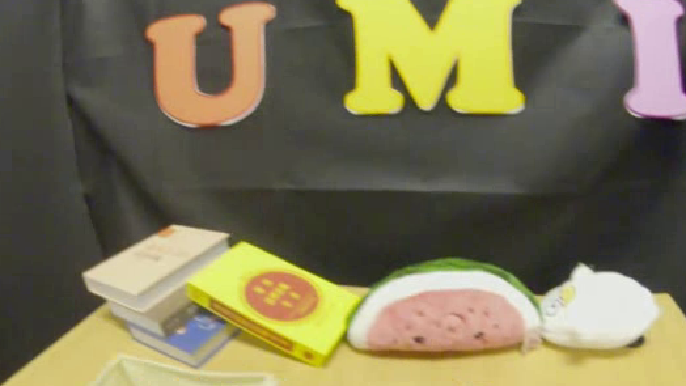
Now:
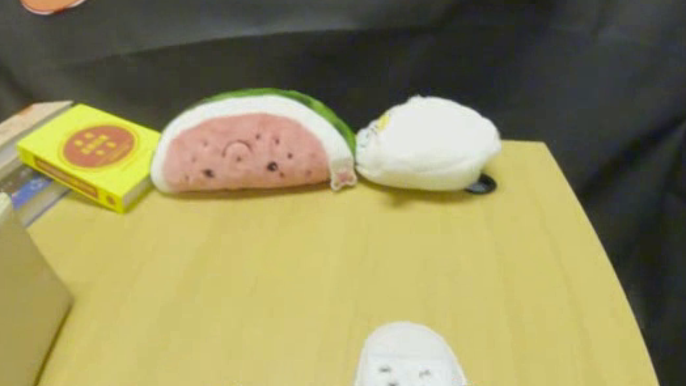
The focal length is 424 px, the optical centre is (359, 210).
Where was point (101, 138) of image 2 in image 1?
[281, 286]
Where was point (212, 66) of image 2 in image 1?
[376, 214]
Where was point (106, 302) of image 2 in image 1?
out of view
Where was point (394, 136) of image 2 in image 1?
[579, 309]
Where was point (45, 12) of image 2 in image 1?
[189, 124]
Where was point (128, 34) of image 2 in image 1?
[287, 168]
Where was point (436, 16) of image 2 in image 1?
[589, 180]
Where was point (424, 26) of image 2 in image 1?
[578, 190]
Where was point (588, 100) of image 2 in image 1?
out of view
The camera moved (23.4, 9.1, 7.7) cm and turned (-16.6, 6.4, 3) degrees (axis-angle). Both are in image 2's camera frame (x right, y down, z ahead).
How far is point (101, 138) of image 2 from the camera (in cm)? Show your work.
Match in image 1: (281, 286)
Lens distortion: too large to triangulate
Depth by eye ≈ 62.9 cm
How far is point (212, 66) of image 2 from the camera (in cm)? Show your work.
Match in image 1: (376, 214)
Lens distortion: too large to triangulate
Depth by eye ≈ 77.8 cm
